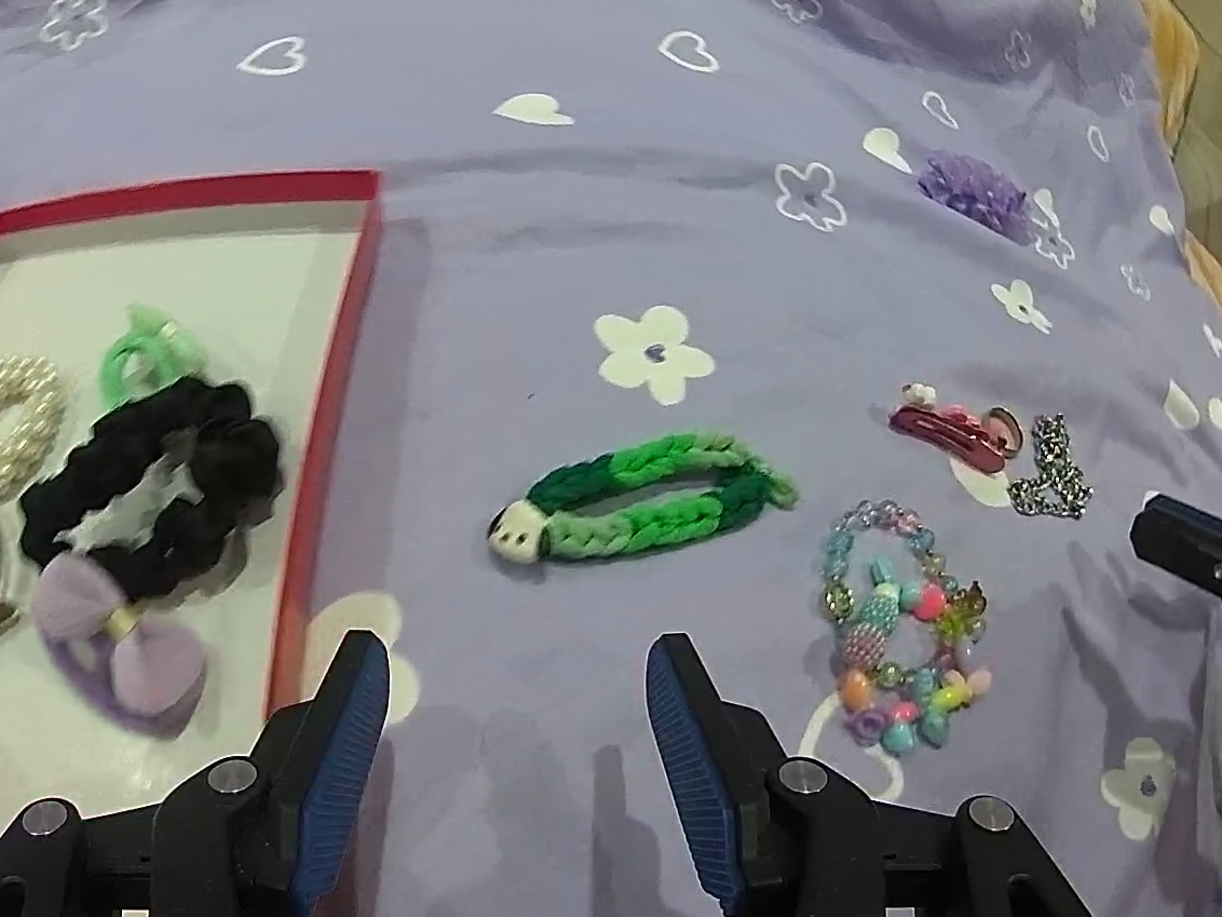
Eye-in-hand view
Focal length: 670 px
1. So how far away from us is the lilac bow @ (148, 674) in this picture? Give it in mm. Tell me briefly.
In this image, the depth of the lilac bow @ (148, 674) is roughly 142 millimetres.
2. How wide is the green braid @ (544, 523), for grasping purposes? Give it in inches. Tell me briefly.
The true width of the green braid @ (544, 523) is 1.2 inches.
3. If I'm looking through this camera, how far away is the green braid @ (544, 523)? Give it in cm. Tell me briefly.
The green braid @ (544, 523) sits 17.9 centimetres from the camera.
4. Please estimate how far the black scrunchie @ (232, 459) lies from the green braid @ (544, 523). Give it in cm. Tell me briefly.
Measured in 3D, the distance from the black scrunchie @ (232, 459) to the green braid @ (544, 523) is 8.8 centimetres.
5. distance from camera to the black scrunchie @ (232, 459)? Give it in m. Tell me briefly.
From the lens, the black scrunchie @ (232, 459) is about 0.172 metres away.
